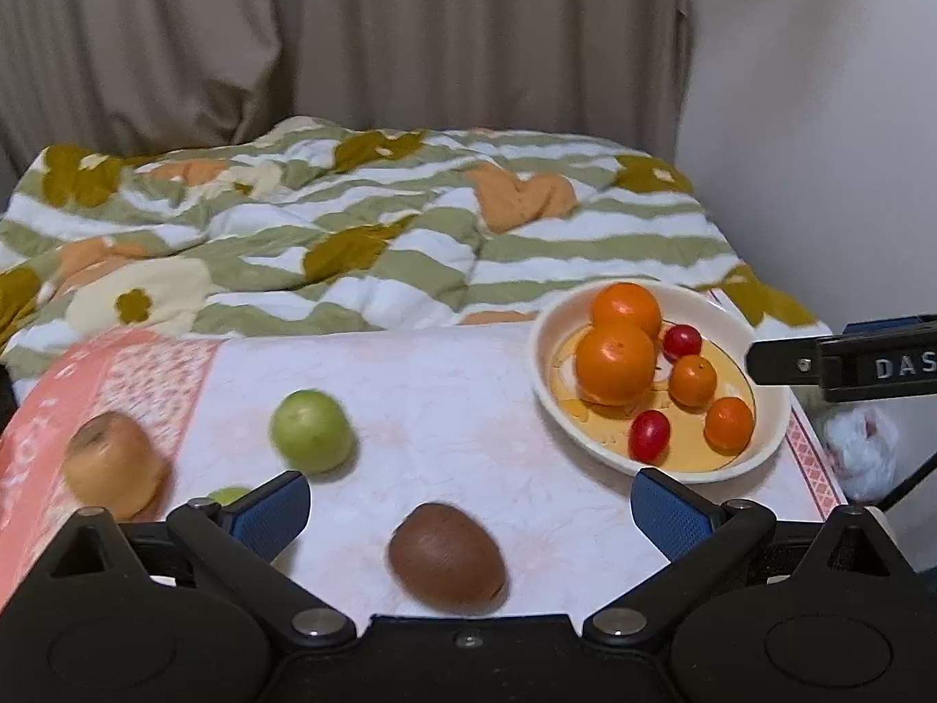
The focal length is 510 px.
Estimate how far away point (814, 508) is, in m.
0.282
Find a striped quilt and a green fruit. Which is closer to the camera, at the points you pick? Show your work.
Striped quilt: pixel (317, 227), depth: about 86.2 cm
Green fruit: pixel (309, 427), depth: about 29.1 cm
Comparison: 29.1 < 86.2
Closer: green fruit
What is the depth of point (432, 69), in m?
1.247
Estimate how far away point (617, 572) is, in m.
0.266
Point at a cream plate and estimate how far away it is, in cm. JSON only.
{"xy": [684, 307], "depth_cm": 40.5}
